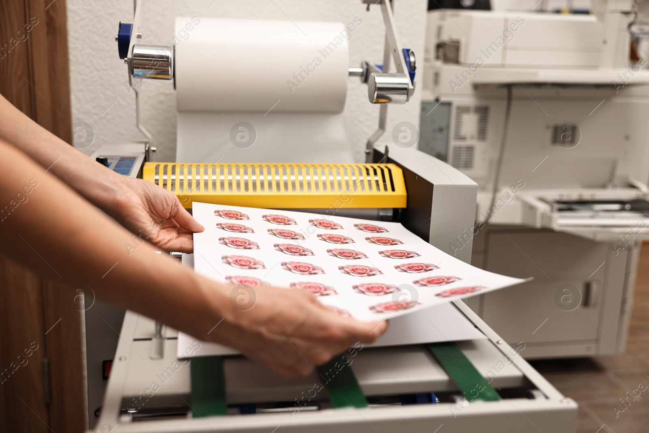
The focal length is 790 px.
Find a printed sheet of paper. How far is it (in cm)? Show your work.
Pixel: (333, 259)
Opposite edges: (195, 235), (520, 282)
Size in pixels = √((520 - 195)² + (282 - 235)²) = 328 px
True size ≈ 44.4 cm
Distance = focal length · true size / size in pixels = 790 · 44.4 / 328 = 106.9 cm
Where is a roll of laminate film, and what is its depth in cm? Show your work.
Pixel: (261, 66)
Opposite edges: (175, 66), (348, 66)
Size in pixels = 348 - 175 = 173 px
True size ≈ 29.9 cm
Distance = focal length · true size / size in pixels = 790 · 29.9 / 173 = 136.5 cm
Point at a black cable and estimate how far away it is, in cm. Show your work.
Pixel: (500, 152)
Opposite edges: (487, 223), (511, 84)
Size in pixels = √((511 - 487)² + (223 - 84)²) = 141 px
True size ≈ 40.5 cm
Distance = focal length · true size / size in pixels = 790 · 40.5 / 141 = 226.9 cm
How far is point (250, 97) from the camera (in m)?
1.387
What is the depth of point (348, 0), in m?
1.681
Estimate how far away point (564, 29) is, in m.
2.225
